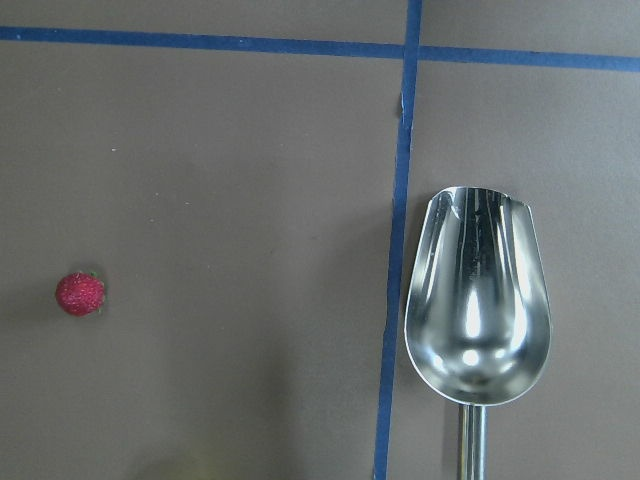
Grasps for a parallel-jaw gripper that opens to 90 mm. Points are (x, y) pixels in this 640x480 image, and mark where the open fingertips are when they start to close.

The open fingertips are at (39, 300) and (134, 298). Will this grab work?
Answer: Yes

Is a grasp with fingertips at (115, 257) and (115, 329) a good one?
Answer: No

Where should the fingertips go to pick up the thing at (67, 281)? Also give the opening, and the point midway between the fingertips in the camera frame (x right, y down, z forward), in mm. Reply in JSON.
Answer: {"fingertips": [[72, 258], [99, 324]], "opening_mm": 53, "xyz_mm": [-175, 39, 344]}

